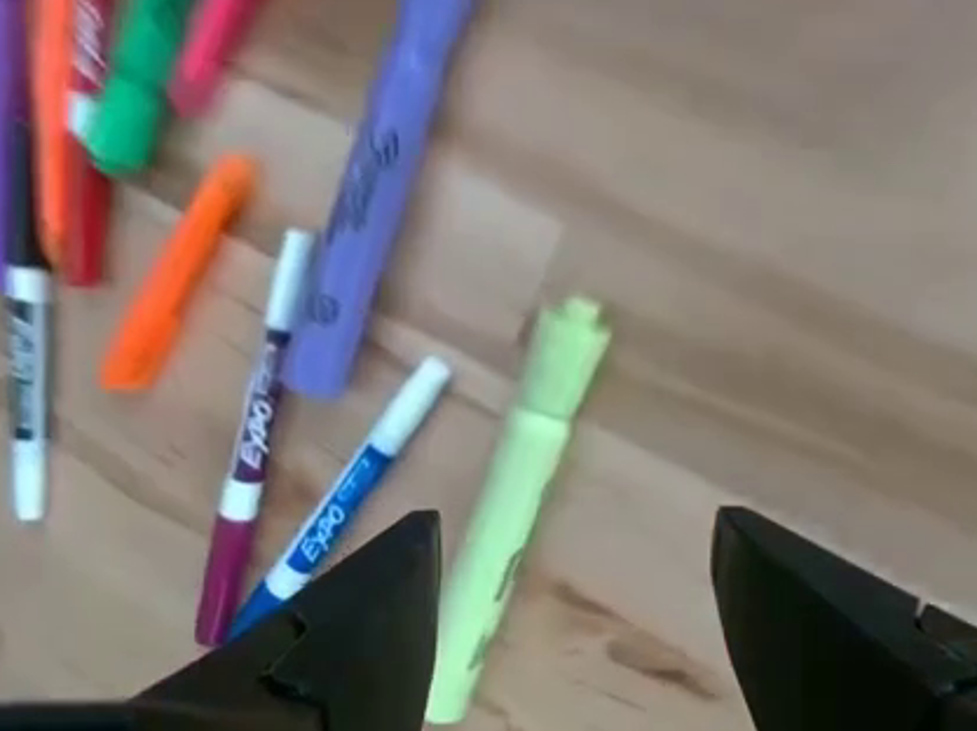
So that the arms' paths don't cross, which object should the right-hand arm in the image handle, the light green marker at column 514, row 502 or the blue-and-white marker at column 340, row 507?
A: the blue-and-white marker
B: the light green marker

B

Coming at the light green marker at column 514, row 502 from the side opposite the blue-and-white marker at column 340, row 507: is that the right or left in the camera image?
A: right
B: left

A

